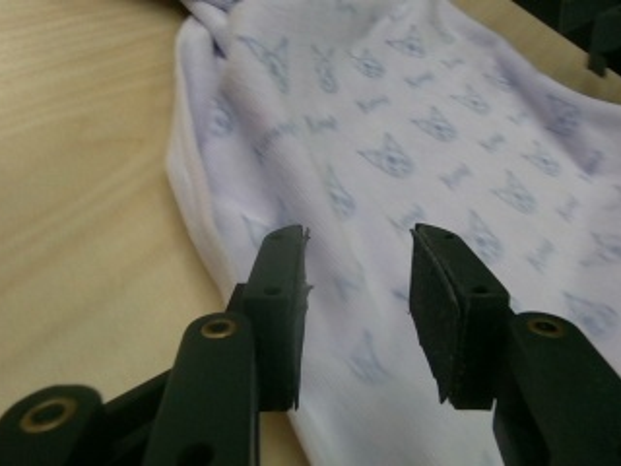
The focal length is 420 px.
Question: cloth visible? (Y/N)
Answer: Y

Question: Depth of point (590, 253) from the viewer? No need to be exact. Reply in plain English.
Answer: The depth of point (590, 253) is 0.22 m.

